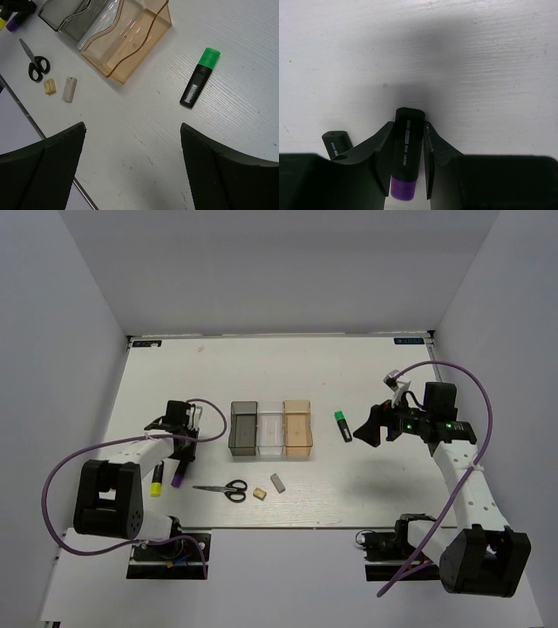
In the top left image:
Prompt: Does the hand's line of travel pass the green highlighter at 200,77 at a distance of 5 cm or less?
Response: no

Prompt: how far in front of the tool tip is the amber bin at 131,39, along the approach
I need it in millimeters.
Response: 251 mm

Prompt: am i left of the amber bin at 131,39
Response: no

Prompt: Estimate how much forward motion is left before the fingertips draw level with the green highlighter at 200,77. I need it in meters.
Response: 0.136 m

